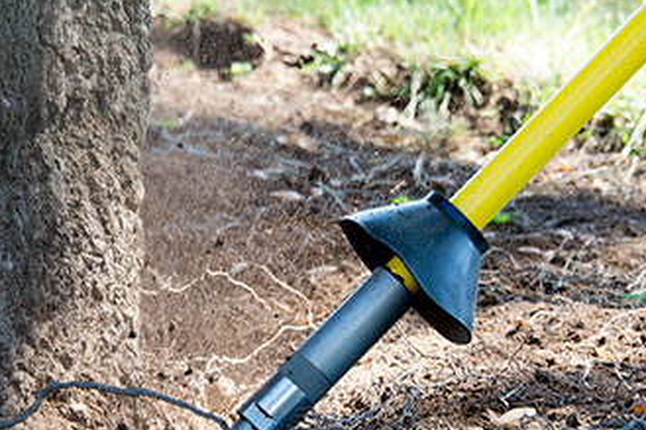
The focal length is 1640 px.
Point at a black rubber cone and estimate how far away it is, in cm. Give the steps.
Pixel: (427, 256)
Endpoints: (379, 209), (474, 324)
Size in pixels = sqrt((474 - 379)^2 + (324 - 209)^2) = 149 px
True size: about 10.9 cm
Depth = focal length * true size / size in pixels = 1640 * 10.9 / 149 = 120.0 cm
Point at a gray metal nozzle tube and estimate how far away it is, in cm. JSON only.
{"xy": [307, 376], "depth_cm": 121.9}
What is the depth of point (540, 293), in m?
1.577
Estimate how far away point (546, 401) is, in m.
1.357
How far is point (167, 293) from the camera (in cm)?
155.9
